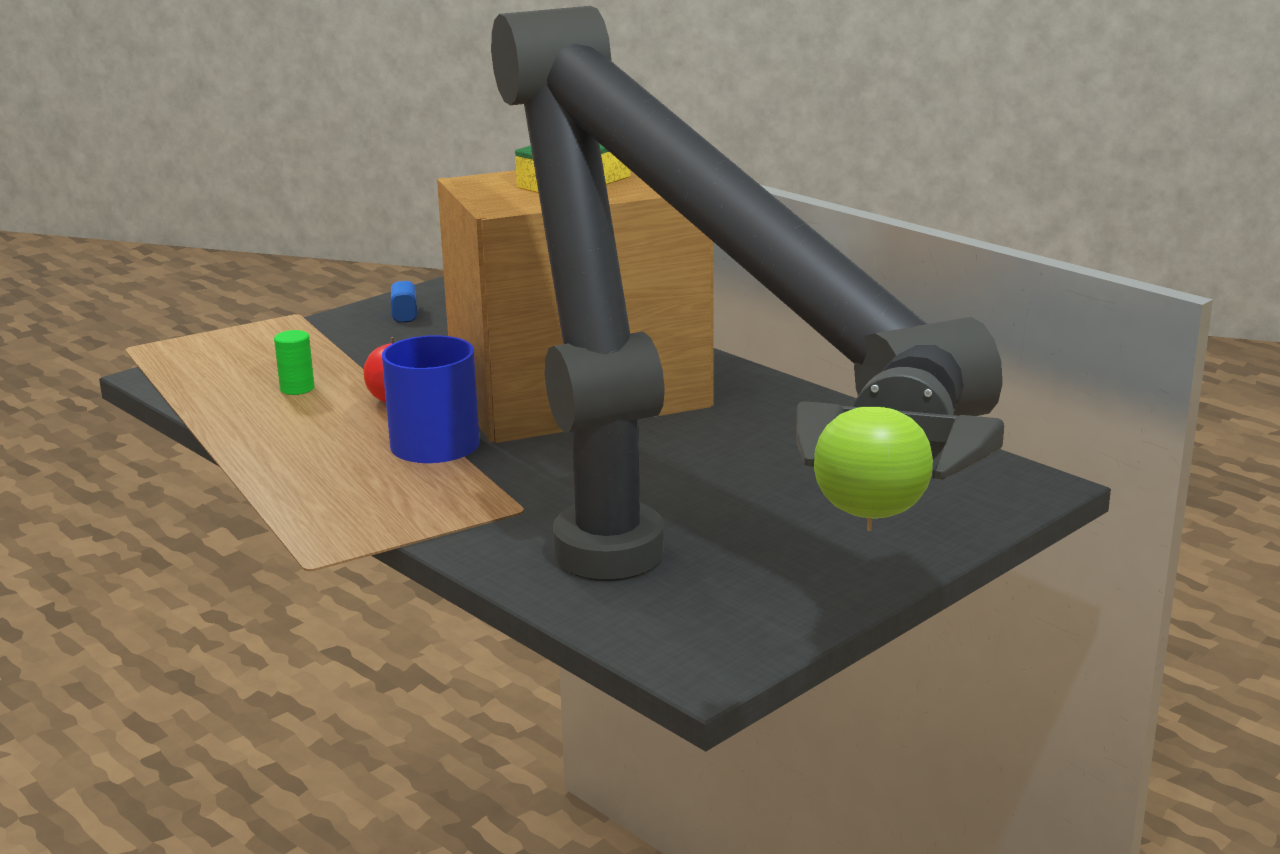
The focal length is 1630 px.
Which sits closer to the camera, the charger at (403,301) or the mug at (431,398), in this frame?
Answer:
Closer: the mug
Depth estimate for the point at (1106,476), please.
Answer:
About 1.68 meters from the camera.
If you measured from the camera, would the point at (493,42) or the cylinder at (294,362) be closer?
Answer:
The point at (493,42) sits closer.
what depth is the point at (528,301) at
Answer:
1.61 meters from the camera.
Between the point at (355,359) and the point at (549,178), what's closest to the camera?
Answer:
The nearer one is the point at (549,178).
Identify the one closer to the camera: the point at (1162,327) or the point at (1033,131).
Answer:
The point at (1162,327), I think.
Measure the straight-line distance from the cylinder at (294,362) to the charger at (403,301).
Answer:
They're about 0.24 meters apart.
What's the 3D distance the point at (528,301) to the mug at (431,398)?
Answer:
The distance is about 0.14 meters.
